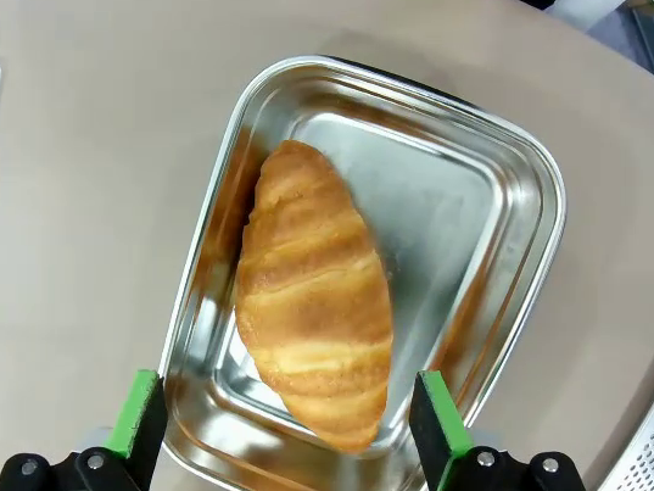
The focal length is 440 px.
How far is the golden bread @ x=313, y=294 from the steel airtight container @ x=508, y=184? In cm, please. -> 10.1
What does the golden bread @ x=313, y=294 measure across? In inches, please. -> 2.6
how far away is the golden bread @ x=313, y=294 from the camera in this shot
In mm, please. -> 170
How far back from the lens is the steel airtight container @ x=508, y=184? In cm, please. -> 18.0
